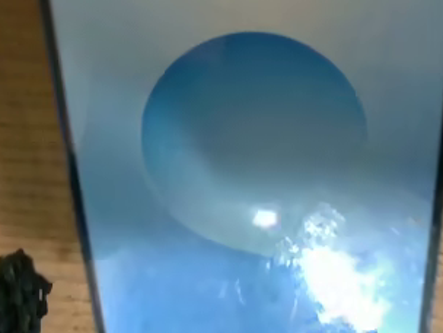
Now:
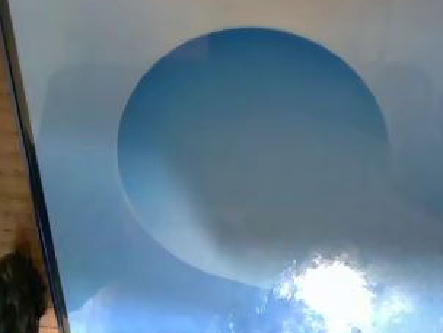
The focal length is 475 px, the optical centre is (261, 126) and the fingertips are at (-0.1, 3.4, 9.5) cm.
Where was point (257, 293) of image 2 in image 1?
[260, 260]
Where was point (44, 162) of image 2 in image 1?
[82, 149]
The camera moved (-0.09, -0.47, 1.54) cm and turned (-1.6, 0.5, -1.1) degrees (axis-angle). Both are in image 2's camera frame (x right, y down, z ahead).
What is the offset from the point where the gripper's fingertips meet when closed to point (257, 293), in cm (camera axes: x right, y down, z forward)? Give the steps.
In image 1: (260, 260)
Lens distortion: small
Without the rotation = (260, 260) rotated by (1.6, -0.5, 1.1) degrees = (253, 246)
Disparity in y = 246 - 293 = -47 px
Pixels from centre = 246 - 126 = 120 px
Depth = (focal length * move down - pixels from centre * move ahead) / disparity = (475 * (-0.47) - 120 * 1.54) / (-47) = (-223.25 - 184.8) / (-47) = -408.05 / (-47) = 8.7 cm
Right of the camera = (x - centre x) * depth / focal length = (257 - 261) * 8.7 / 475 = -0.1 cm
Down from the camera = (y - centre y) * depth / focal length = (293 - 126) * 8.7 / 475 = 3.1 cm
Offset = (right, down, depth) - fingertips = (-0.1, 3.1, 8.7) - (-0.1, 3.4, 9.5) = (0.0, -0.3, -0.8) cm
Would closing now pinch that exact spot? yes
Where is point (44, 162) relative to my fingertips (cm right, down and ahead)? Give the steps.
In image 1: (82, 149)
Lens distortion: small
Without the rotation = (82, 149) rotated by (1.6, -0.5, 1.1) degrees = (77, 132)
Disparity in x = 77 - 44 = 33 px
Pixels from centre = 77 - 261 = -184 px
Depth = (focal length * move right - pixels from centre * move ahead) / disparity = (475 * (-0.09) - (-184) * 1.54) / 33 = (-42.75 - (-283.36)) / 33 = 240.61 / 33 = 7.3 cm
Right of the camera = (x - centre x) * depth / focal length = (44 - 261) * 7.3 / 475 = -3.3 cm
Down from the camera = (y - centre y) * depth / focal length = (162 - 126) * 7.3 / 475 = 0.6 cm
Offset = (right, down, depth) - fingertips = (-3.3, 0.6, 7.3) - (-0.1, 3.4, 9.5) = (-3.2, -2.8, -2.2) cm
Would closing now pinch that exact spot? no
